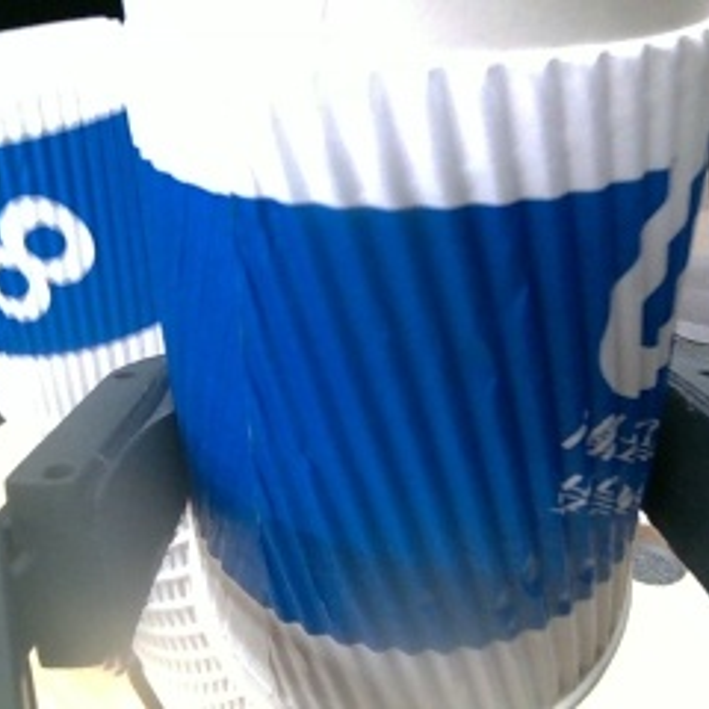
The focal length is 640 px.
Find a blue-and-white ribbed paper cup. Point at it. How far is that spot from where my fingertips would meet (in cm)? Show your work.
Where the fingertips would meet: at (400, 390), depth: about 11.2 cm
Blue-and-white ribbed paper cup: at (423, 166), depth: about 5.0 cm
Forward = object depth - fingertip depth = 5.0 - 11.2 = -6.2 cm
Right of the fingertips: about -0.3 cm
Down from the fingertips: about -2.1 cm
Total distance = sqrt(forward^2 + right^2 + down^2) = sqrt((-6.2)^2 + (-0.3)^2 + (-2.1)^2) = 6.6 cm
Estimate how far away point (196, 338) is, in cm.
6.5
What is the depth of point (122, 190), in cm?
15.2
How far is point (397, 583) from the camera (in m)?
0.07
